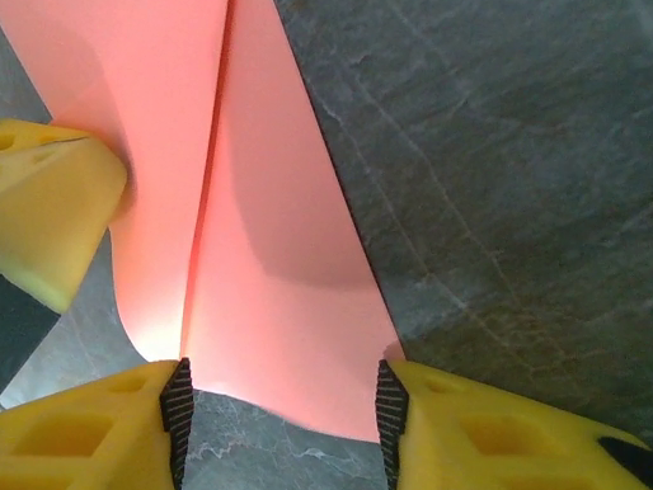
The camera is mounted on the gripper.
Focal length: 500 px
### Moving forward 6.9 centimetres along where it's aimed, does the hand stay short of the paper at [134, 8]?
No.

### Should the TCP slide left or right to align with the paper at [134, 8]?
I'd say left.

